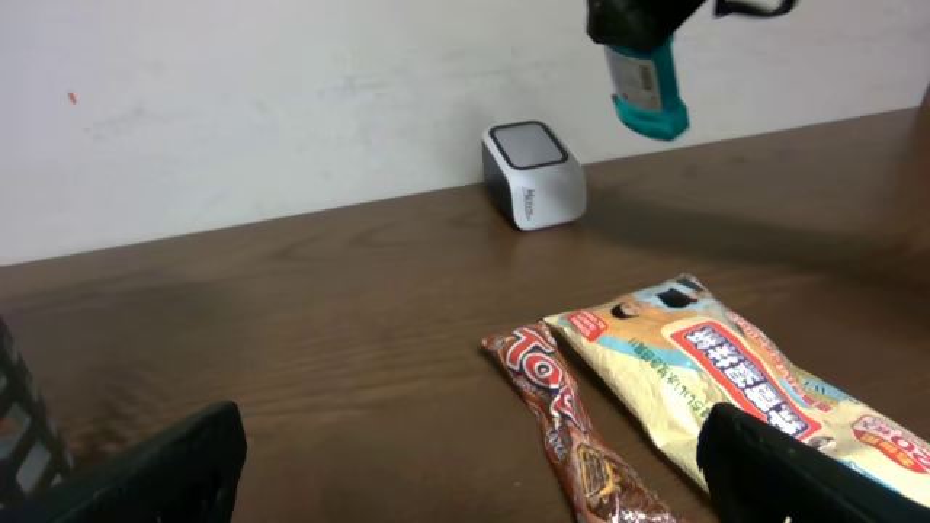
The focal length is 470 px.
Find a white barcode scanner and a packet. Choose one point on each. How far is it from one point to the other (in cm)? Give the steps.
White barcode scanner: at (534, 173), depth ≈ 49.7 cm
Packet: at (683, 358), depth ≈ 28.3 cm
Offset in the image plane ≈ 16.3 cm
Depth offset = 49.7 − 28.3 = 21.4 cm
Distance = √(offset in the image plane² + depth offset²) = √(16.3² + 21.4²) = 26.9 cm
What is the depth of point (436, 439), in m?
0.295
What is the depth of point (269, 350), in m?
0.376
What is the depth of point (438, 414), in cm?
31.2
